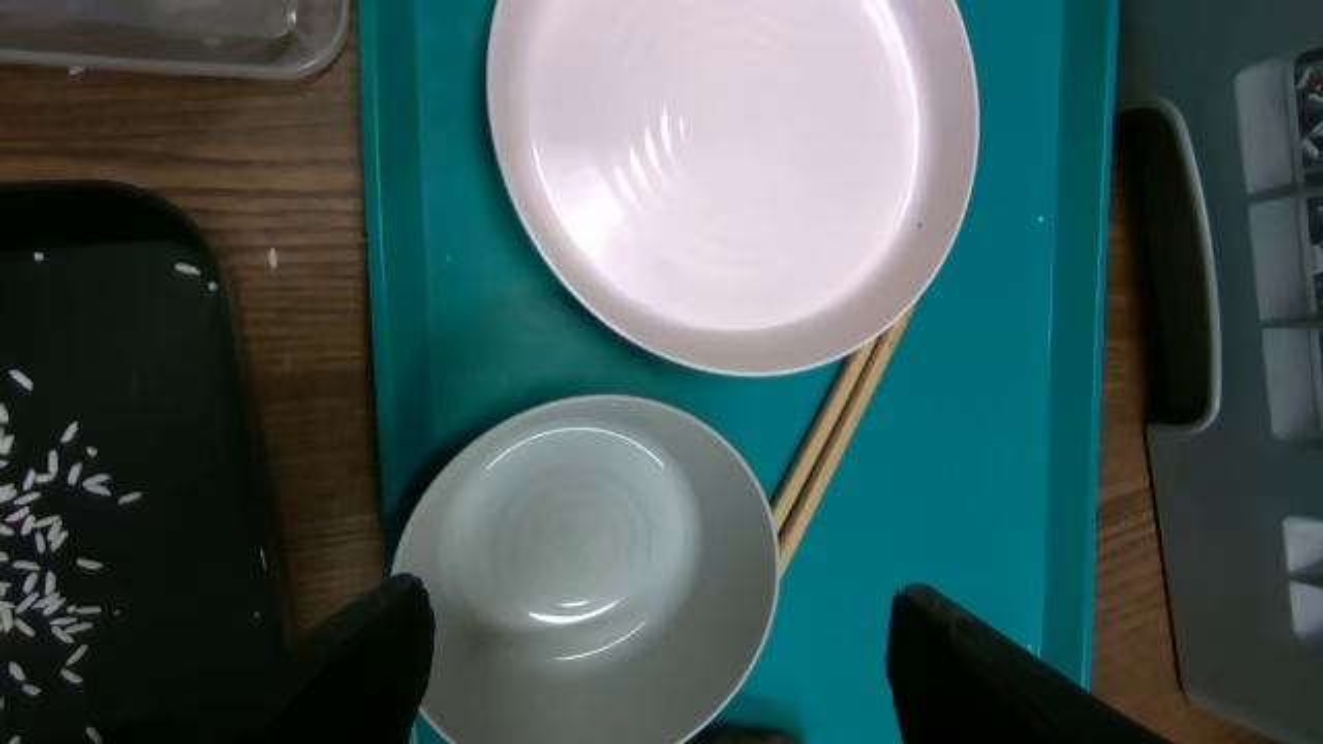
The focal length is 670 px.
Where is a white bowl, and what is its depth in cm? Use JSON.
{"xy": [590, 538], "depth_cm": 24.6}
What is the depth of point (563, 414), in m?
0.225
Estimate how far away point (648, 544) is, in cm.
25.0
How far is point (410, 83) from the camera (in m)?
0.215
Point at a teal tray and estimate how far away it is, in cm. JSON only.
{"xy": [958, 507], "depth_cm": 30.0}
